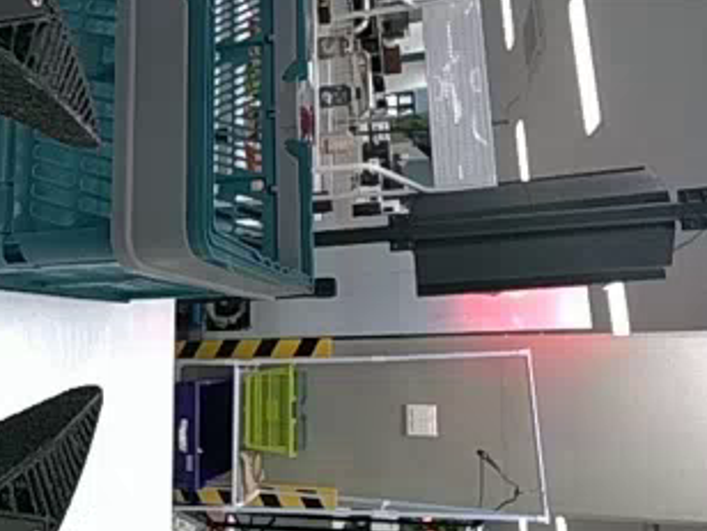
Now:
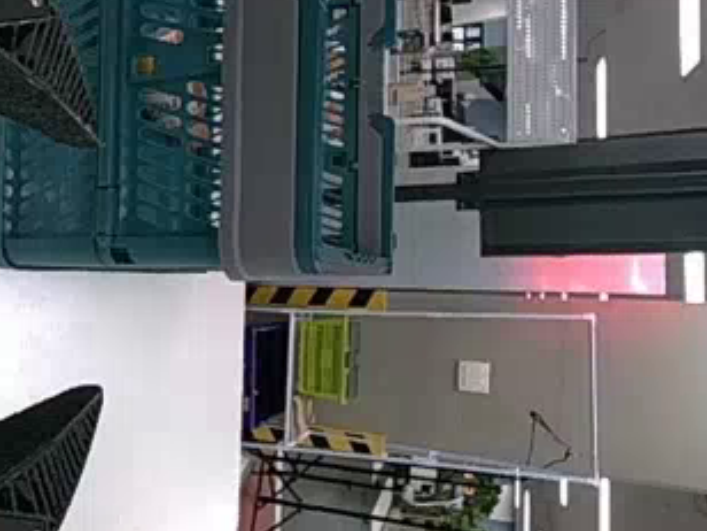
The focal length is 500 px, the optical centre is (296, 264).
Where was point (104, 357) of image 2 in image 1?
[8, 384]
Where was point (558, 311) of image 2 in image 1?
[496, 348]
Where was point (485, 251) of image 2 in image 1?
[421, 291]
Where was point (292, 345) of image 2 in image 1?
[238, 399]
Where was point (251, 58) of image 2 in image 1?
[143, 55]
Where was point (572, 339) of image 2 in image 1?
[511, 375]
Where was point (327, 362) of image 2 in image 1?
[273, 413]
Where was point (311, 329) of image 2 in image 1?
[256, 381]
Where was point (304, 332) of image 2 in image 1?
[249, 384]
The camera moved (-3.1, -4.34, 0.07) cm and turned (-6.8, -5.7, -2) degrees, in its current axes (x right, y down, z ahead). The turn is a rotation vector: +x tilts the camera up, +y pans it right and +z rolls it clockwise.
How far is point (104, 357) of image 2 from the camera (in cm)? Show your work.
In image 1: (8, 384)
Lens distortion: small
With the camera's turn undone = (8, 384) rotated by (6.8, 5.7, 2) degrees = (73, 310)
Shift in y = 310 - 357 = -47 px
Pixels from centre = 310 - 264 = 46 px
Depth = (focal length * move down - pixels from centre * move ahead) / shift = (500 * (-4.34) - 46 * 0.07) / (-47) = (-2170 - 3.22) / (-47) = -2173.22 / (-47) = 46.2 cm
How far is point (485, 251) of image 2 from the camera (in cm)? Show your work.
In image 1: (421, 291)
Lens distortion: small
With the camera's turn undone = (421, 291) rotated by (6.8, 5.7, 2) degrees = (475, 237)
Shift in y = 237 - 251 = -14 px
Pixels from centre = 237 - 264 = -27 px
Depth = (focal length * move down - pixels from centre * move ahead) / shift = (500 * (-4.34) - (-27) * 0.07) / (-14) = (-2170 - (-1.89)) / (-14) = -2168.11 / (-14) = 154.9 cm
